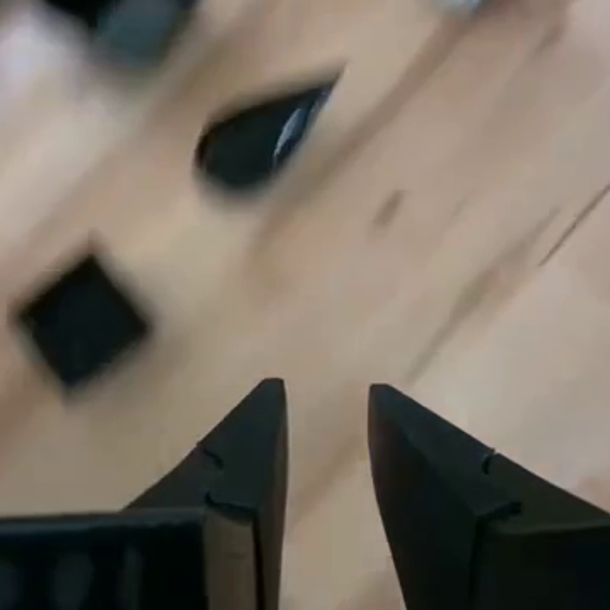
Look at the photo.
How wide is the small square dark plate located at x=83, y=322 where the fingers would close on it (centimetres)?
Somewhere near 5.4 centimetres.
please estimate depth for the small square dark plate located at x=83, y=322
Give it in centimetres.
The camera is 29.4 centimetres from the small square dark plate located at x=83, y=322.
